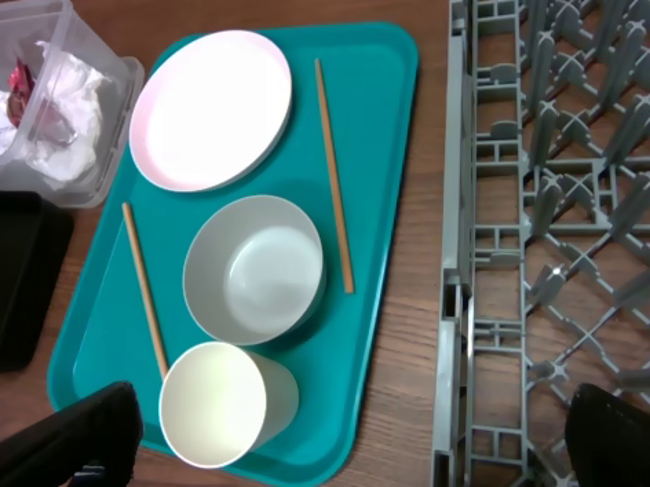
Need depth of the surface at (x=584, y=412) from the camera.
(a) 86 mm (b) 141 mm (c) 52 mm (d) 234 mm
(a) 86 mm
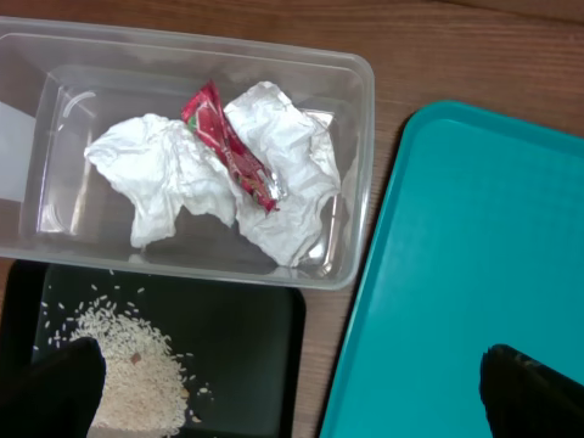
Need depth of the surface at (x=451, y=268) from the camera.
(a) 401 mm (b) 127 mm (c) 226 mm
(a) 401 mm
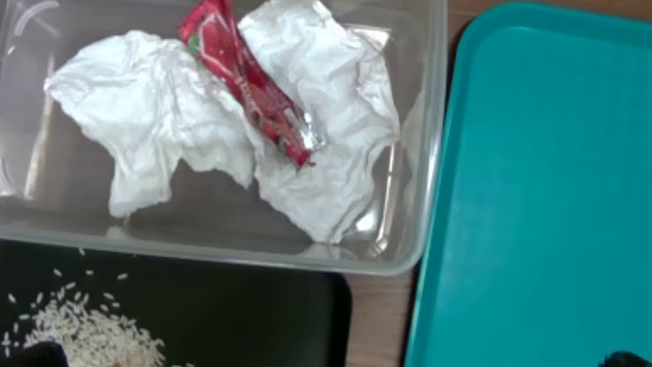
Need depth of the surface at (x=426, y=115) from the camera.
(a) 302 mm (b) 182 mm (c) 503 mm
(a) 302 mm
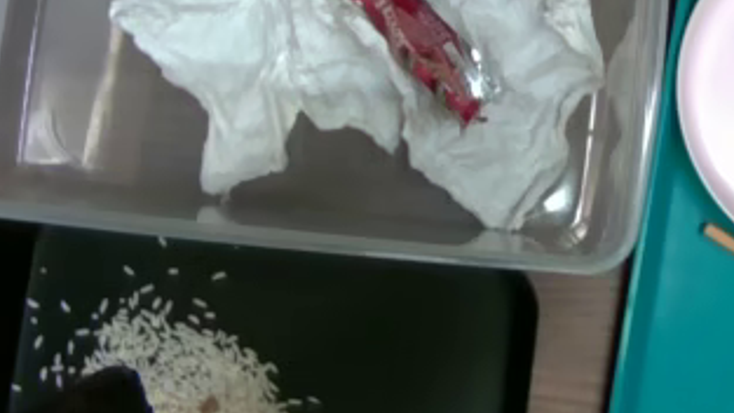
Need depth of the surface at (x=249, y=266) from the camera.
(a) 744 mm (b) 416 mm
(b) 416 mm
